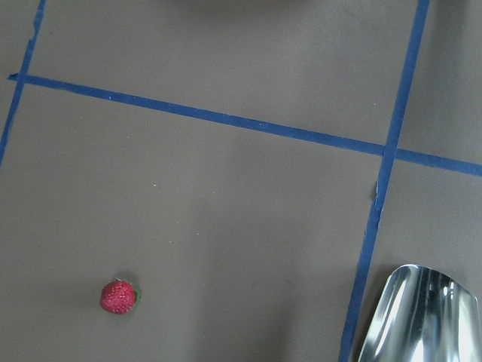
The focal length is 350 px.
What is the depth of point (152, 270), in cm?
34.8
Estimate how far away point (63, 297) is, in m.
0.361
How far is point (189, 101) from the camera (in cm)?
35.6
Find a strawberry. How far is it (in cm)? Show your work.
Pixel: (119, 297)
Edges: (106, 285), (129, 309)
Size in pixels = √((129 - 106)² + (309 - 285)²) = 33 px
True size ≈ 3.2 cm
Distance = focal length × true size / size in pixels = 350 × 3.2 / 33 = 33.9 cm
